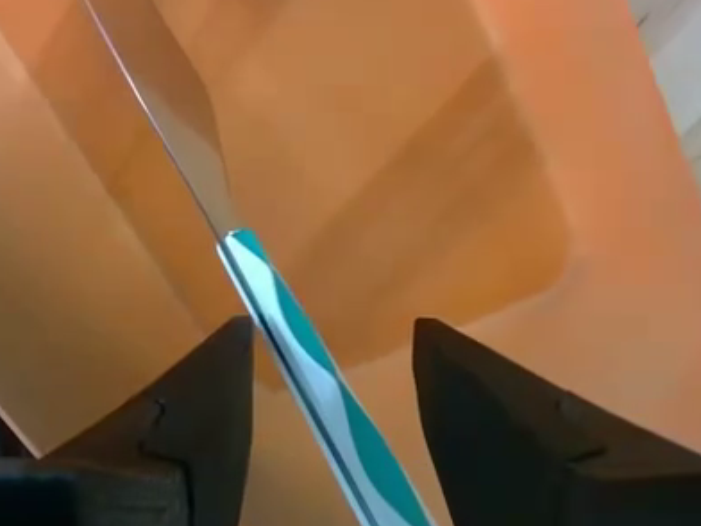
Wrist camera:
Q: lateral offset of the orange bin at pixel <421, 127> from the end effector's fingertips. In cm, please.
right by 2.5
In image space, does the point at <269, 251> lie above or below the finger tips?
above
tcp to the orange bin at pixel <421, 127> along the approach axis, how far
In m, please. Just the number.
0.054
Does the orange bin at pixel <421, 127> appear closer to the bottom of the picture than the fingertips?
no
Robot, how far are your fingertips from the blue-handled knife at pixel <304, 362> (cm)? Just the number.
0.7
